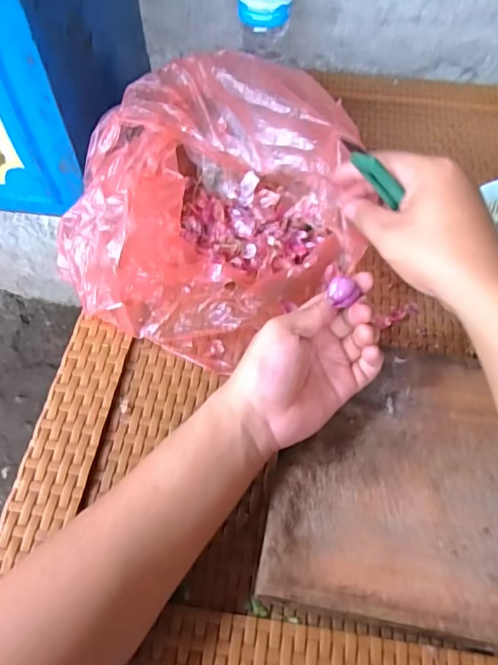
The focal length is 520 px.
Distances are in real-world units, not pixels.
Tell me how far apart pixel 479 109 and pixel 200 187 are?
1.458 ft

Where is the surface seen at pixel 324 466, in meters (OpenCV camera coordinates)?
(0.061, 0.107, 0.420)

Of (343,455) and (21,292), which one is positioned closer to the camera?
(343,455)

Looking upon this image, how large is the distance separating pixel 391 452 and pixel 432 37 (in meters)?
0.637

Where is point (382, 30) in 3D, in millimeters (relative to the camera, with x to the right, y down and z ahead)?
(194, -438, 761)

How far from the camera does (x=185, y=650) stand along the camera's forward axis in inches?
14.56

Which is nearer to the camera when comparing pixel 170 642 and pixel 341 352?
pixel 170 642

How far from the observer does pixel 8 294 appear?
4.754ft

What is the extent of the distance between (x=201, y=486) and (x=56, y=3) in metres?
0.492

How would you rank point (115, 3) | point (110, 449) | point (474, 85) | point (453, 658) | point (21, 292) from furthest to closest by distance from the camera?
point (21, 292)
point (474, 85)
point (115, 3)
point (110, 449)
point (453, 658)

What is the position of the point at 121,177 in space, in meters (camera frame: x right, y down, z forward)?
(-0.130, -0.158, 0.535)

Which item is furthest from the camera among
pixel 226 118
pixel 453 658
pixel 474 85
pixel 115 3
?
pixel 474 85

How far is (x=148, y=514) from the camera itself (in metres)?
0.347

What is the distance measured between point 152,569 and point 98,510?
0.173ft

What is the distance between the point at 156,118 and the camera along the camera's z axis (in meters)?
0.553

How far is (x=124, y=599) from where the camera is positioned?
0.330 m

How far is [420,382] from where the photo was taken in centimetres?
46.3

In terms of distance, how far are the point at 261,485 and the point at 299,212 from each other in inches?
11.52

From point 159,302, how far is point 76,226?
12.3 cm

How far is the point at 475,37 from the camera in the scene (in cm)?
75.0

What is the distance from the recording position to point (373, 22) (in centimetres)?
75.3

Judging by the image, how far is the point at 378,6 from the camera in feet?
2.419

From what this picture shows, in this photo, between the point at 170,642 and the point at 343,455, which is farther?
the point at 343,455
